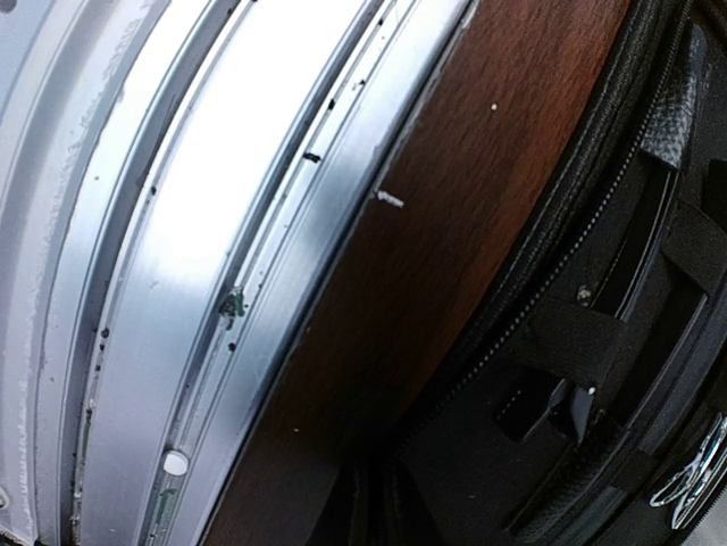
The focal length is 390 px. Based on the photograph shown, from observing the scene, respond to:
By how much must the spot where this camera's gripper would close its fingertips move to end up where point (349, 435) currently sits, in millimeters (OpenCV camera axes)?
(-7, -12, 1)

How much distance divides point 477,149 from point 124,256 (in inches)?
3.26

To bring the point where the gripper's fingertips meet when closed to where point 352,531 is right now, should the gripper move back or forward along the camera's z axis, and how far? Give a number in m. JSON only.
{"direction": "back", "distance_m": 0.030}

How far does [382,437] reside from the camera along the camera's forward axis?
0.312 ft

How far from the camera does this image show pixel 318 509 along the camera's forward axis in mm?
98

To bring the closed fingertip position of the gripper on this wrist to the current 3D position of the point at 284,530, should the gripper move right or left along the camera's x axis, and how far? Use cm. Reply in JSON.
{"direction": "left", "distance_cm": 2.8}

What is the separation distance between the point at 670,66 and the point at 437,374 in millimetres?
108

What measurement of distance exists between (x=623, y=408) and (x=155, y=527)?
0.504 ft

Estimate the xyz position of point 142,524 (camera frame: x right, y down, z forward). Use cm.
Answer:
(-7.3, 8.2, 9.0)

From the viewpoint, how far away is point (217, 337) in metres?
0.082

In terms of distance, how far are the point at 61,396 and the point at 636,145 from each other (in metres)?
0.165

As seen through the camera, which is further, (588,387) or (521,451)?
(521,451)

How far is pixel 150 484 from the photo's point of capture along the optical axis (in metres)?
0.087

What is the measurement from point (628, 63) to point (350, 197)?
86mm

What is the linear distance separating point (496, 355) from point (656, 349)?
0.192ft

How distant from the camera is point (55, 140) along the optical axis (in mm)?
63

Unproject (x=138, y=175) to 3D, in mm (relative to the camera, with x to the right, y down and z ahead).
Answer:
(-49, -20, 70)

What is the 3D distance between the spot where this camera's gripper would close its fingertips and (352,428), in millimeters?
16

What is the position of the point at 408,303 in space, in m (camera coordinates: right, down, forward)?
(0.009, 0.007, 0.087)

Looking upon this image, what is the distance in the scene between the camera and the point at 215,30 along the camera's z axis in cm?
6.6

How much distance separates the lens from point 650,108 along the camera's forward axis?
7.7cm

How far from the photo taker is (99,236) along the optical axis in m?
0.071

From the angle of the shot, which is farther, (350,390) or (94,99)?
(350,390)

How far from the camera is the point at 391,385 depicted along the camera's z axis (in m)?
0.092

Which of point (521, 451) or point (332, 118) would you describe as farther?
point (521, 451)
